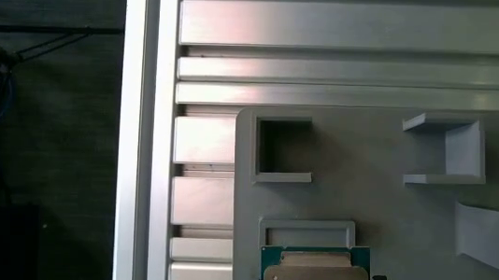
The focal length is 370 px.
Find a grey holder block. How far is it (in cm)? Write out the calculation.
Pixel: (463, 164)
Edges: (443, 113), (443, 184)
Size in pixels = 184 - 113 = 71 px
Physical size ≈ 3.8 cm
Distance from the camera = focal length × physical size / size in pixels = 370 × 3.8 / 71 = 19.8 cm
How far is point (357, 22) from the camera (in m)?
0.250
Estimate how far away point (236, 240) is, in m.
0.233
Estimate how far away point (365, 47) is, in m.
0.249
